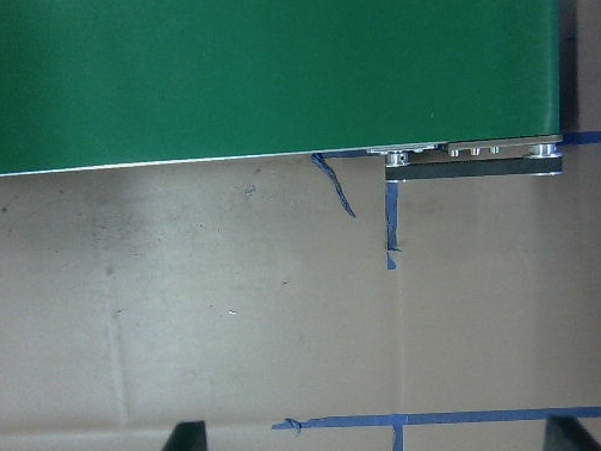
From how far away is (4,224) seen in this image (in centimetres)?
49.2

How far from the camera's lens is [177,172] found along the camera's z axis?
474 millimetres

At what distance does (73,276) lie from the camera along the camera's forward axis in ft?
1.624

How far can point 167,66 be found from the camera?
15.49 inches

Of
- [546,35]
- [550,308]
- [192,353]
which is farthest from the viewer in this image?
[192,353]

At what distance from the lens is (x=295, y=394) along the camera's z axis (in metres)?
0.497

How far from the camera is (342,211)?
468 millimetres

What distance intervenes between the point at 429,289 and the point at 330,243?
94mm

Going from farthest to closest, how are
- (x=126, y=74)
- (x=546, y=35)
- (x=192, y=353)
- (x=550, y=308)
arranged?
(x=192, y=353) > (x=550, y=308) > (x=126, y=74) > (x=546, y=35)

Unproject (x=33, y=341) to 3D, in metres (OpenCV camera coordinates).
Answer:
(-0.238, 0.104, 0.508)

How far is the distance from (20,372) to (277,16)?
38.7 centimetres

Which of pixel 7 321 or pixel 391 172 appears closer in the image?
pixel 391 172

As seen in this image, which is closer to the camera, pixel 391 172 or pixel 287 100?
pixel 287 100

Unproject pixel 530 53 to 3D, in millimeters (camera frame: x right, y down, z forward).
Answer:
(156, -117, 370)

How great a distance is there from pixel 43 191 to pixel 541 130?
401 mm

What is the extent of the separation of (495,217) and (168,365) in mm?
314

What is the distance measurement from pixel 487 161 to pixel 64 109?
0.302m

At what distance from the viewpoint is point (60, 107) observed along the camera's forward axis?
40.4 centimetres

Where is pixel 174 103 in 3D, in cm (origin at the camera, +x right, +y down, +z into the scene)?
(-8.8, -8.6, 39.6)

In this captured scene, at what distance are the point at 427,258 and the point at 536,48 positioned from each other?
0.186 m

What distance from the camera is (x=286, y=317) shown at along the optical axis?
1.596 feet

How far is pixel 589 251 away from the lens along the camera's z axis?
457mm
